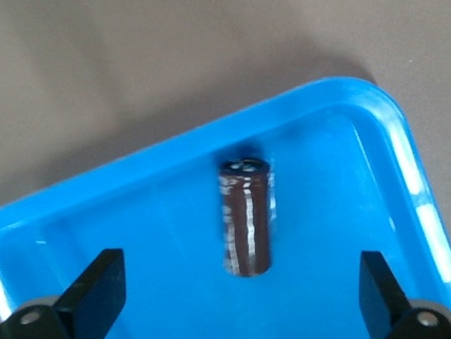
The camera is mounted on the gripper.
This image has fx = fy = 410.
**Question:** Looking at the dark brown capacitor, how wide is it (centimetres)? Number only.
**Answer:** 2.6

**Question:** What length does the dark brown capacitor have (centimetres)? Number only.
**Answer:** 6.5

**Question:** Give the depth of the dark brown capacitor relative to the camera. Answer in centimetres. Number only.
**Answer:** 21.9

